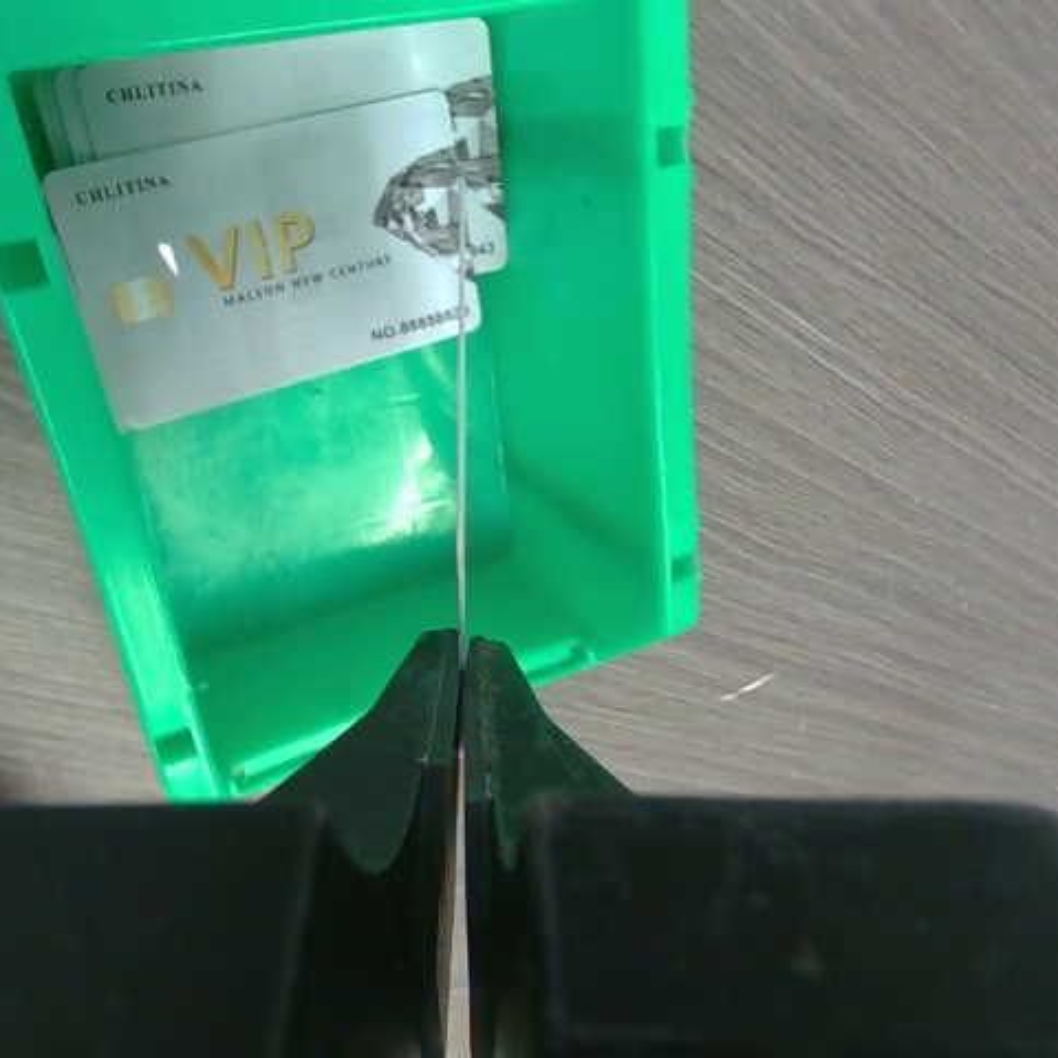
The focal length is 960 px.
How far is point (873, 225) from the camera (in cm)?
29.9
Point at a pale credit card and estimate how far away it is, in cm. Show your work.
Location: (256, 276)
Opposite edges: (243, 133), (296, 381)
Span in the image = √((296 - 243)² + (381 - 133)²) = 254 px
Real span ≈ 5.2 cm
Distance = focal length · real span / span in the image = 960 · 5.2 / 254 = 19.7 cm
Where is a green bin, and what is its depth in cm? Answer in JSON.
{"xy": [263, 508], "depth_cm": 24.9}
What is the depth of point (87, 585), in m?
0.239
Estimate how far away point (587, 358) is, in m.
0.211
